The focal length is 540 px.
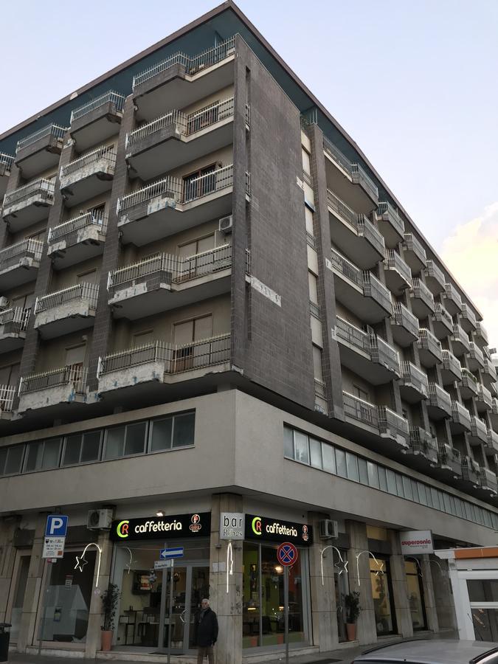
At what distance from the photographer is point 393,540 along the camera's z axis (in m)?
26.0

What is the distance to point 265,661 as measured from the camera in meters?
15.9

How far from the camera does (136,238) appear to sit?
2322 cm

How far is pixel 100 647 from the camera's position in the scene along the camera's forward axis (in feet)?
56.2

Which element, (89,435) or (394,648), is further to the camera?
(89,435)

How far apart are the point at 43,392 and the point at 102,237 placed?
22.9ft

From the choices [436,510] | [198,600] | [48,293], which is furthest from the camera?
[436,510]

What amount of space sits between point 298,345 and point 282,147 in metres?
9.40

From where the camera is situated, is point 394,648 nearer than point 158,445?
Yes

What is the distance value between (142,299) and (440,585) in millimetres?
22158

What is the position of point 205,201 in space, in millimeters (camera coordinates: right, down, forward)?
(-1685, -5070, 20922)

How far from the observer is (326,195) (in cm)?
2659

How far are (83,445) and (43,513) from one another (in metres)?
3.15

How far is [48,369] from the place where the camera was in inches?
939

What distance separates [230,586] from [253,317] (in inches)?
335

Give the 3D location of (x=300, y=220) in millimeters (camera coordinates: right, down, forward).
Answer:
(2297, -4938, 24031)

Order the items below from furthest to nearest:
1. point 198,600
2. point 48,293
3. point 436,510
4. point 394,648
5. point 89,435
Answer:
point 436,510 → point 48,293 → point 89,435 → point 198,600 → point 394,648

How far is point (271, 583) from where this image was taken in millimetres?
17906

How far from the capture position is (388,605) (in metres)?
24.5

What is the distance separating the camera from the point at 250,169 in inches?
847

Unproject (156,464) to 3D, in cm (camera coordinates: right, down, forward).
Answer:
(-303, 432, 1764)

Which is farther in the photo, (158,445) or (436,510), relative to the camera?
(436,510)

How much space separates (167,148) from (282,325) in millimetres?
9274
